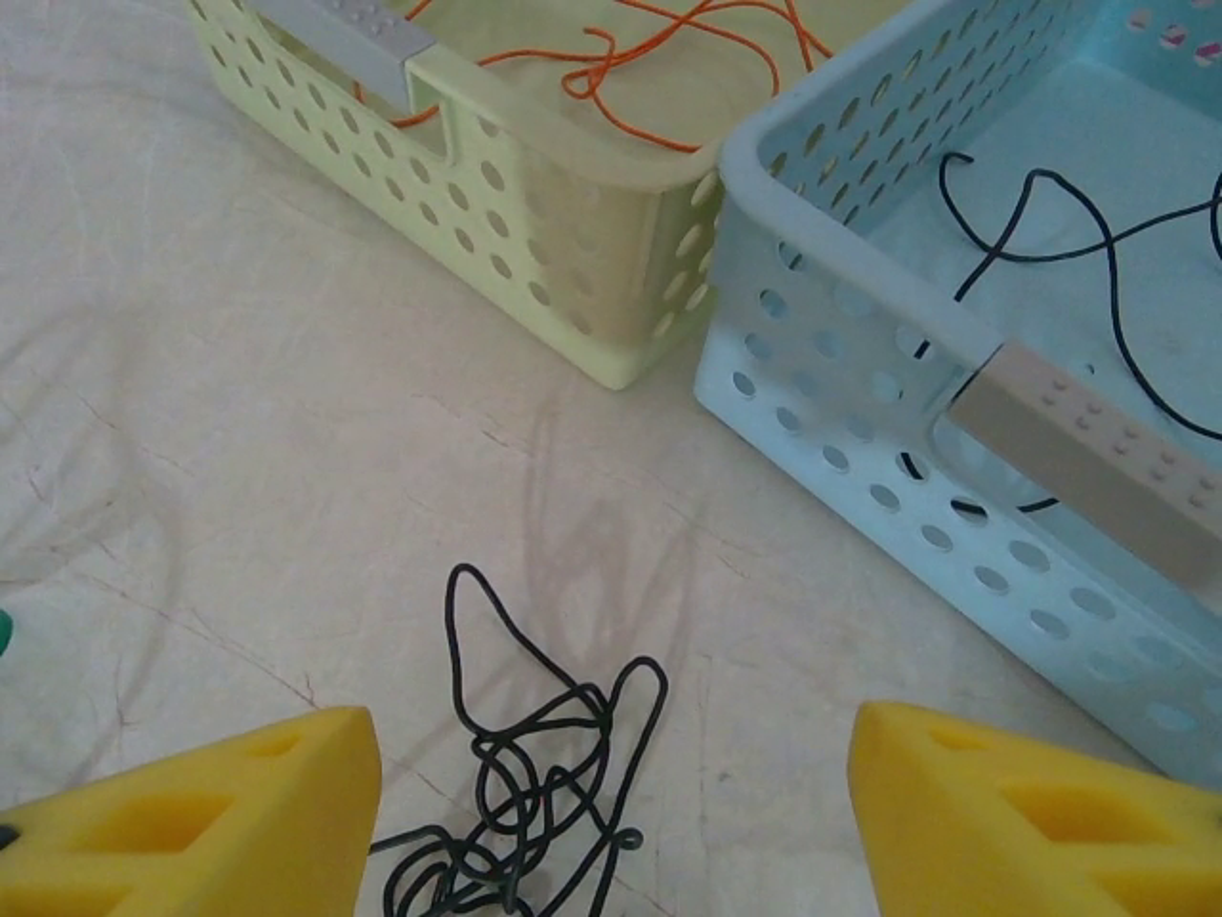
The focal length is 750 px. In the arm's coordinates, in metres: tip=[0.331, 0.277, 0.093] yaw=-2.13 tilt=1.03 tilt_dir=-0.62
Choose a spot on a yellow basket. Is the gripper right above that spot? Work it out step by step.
Yellow basket: at (575, 220)
Where the gripper would land: (573, 824)
Error right in the image: about -0.006 m
Error up in the image: about 0.114 m
Image right, in the arm's axes = (cos(yaw), sin(yaw)) = (cos(-2.13), sin(-2.13)) = (-0.531, -0.848)
Image up, in the arm's axes = (-sin(yaw), cos(yaw)) = (0.848, -0.531)
Move = error right * image right + error up * image up = -0.006 * (-0.531, -0.848) + 0.114 * (0.848, -0.531) = (0.100, -0.055) m
New position = tip + move = (0.331, 0.277) + (0.100, -0.055) = (0.431, 0.222) m
Distance to move = sqrt(0.100^2 + (-0.055)^2) = 0.114 m
Lined up (within 0.02 m)? 0.114 >= 0.02, so no
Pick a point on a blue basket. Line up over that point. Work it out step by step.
Blue basket: at (842, 348)
Where the gripper would land: (573, 824)
Error right in the image: about 0.050 m
Error up in the image: about 0.081 m
Image right, in the arm's axes = (cos(yaw), sin(yaw)) = (cos(-2.13), sin(-2.13)) = (-0.531, -0.848)
Image up, in the arm's axes = (-sin(yaw), cos(yaw)) = (0.848, -0.531)
Move = error right * image right + error up * image up = 0.050 * (-0.531, -0.848) + 0.081 * (0.848, -0.531) = (0.042, -0.085) m
New position = tip + move = (0.331, 0.277) + (0.042, -0.085) = (0.373, 0.192) m
Distance to move = sqrt(0.042^2 + (-0.085)^2) = 0.095 m
Lined up before moving (within 0.02 m)? 0.095 >= 0.02, so no
